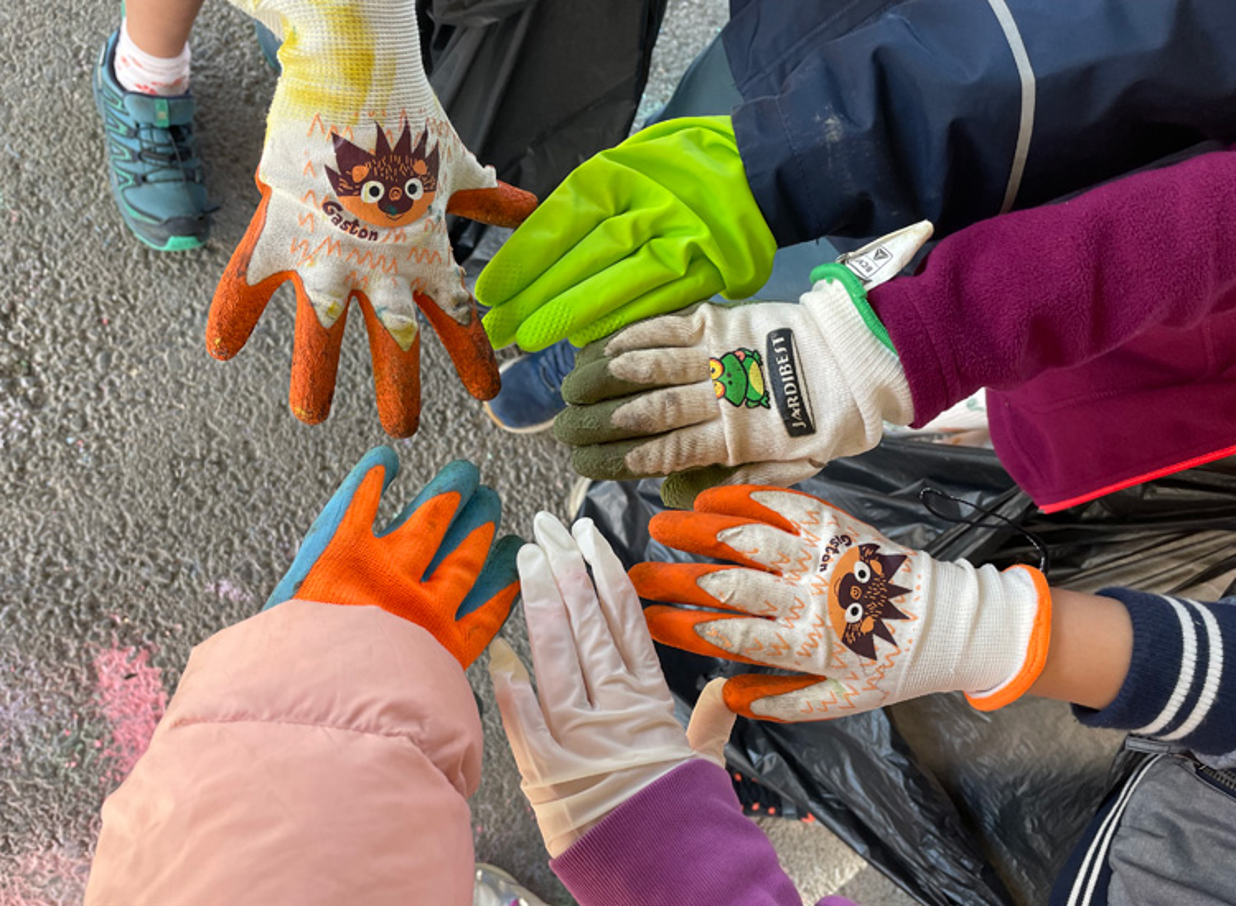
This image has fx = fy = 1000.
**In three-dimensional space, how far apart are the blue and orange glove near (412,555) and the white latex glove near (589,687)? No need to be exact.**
Roughly 12 cm.

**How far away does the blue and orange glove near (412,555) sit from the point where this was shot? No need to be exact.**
About 48 cm from the camera.

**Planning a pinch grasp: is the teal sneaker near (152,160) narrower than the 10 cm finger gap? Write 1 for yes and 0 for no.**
1

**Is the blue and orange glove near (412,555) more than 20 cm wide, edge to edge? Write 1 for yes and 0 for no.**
0

